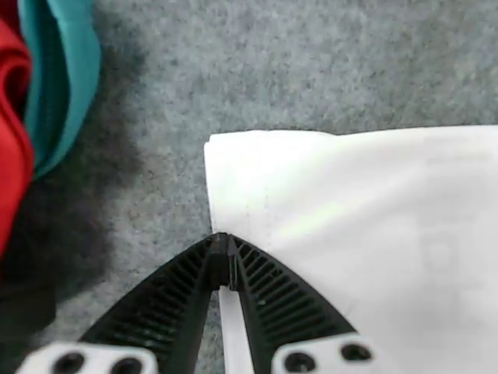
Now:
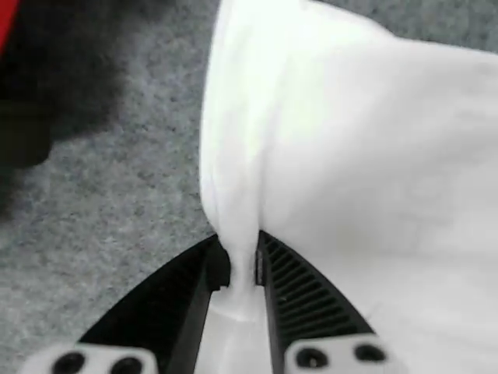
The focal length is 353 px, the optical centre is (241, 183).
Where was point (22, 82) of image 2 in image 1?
[31, 258]
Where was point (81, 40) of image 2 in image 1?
[75, 214]
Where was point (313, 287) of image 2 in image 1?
on the gripper
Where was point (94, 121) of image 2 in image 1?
[93, 275]
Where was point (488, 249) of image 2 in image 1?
[476, 310]
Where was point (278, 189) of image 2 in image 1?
hidden
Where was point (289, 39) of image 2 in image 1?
[237, 174]
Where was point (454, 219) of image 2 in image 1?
[433, 288]
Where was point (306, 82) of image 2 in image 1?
[261, 202]
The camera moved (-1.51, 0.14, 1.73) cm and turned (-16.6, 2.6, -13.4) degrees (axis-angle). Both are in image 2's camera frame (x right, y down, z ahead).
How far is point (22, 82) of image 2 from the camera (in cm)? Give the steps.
Same point in image 1: (31, 258)
Lens distortion: small
Without the rotation = (31, 258) rotated by (16.6, -2.6, 13.4) degrees = (9, 102)
Parallax in y = 102 - 82 = 20 px
Pixels from centre = 102 - 183 = -81 px
Depth = (focal length * move down - pixels from centre * move ahead) / parallax = (353 * 0.14 - (-81) * 1.73) / 20 = (49.42 - (-140.13)) / 20 = 189.55 / 20 = 9.5 cm
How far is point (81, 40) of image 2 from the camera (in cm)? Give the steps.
Same point in image 1: (75, 214)
Lens distortion: small
Without the rotation = (75, 214) rotated by (16.6, -2.6, 13.4) degrees = (59, 67)
Parallax in y = 67 - 40 = 27 px
Pixels from centre = 67 - 183 = -116 px
Depth = (focal length * move down - pixels from centre * move ahead) / parallax = (353 * 0.14 - (-116) * 1.73) / 27 = (49.42 - (-200.68)) / 27 = 250.1 / 27 = 9.3 cm
